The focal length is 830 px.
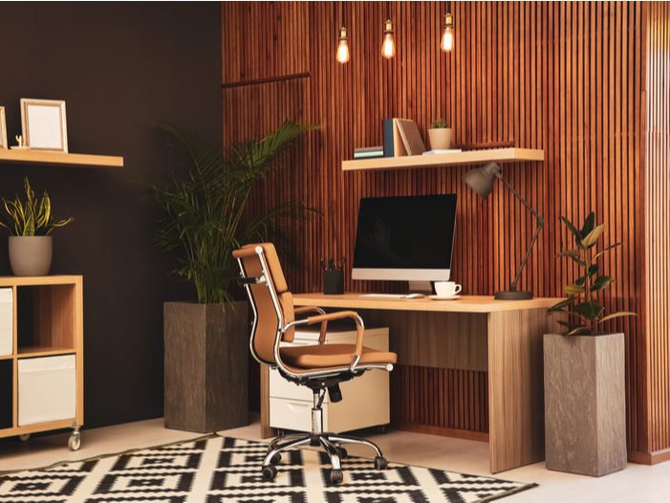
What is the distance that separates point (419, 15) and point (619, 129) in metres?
1.58

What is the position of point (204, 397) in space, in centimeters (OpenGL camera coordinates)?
(-84, -94, -535)

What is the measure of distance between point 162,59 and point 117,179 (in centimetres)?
98

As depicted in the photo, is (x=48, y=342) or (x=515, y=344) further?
(x=48, y=342)

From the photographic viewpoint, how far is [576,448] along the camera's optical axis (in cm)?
420

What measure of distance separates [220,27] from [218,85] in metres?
0.46

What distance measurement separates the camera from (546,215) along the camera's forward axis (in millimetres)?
4856

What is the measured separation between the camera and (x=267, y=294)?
4.21 metres

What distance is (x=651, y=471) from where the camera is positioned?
426 centimetres

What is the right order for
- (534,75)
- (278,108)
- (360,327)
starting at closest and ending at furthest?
(360,327) < (534,75) < (278,108)

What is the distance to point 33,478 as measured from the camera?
4.19m

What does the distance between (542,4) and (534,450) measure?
2.54 m

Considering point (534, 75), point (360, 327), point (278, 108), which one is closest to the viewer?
point (360, 327)

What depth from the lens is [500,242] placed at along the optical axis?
16.5 feet

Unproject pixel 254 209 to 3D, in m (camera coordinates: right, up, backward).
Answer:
(-0.61, 0.31, -6.30)

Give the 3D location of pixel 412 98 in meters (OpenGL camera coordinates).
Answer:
(0.51, 1.00, -5.45)

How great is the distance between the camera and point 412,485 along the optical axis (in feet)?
13.1

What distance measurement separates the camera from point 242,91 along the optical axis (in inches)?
250

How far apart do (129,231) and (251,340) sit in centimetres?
187

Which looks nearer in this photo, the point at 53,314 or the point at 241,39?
the point at 53,314

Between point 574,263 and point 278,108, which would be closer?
point 574,263

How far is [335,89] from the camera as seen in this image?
5825 millimetres

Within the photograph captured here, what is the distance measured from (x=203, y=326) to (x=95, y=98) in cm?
174
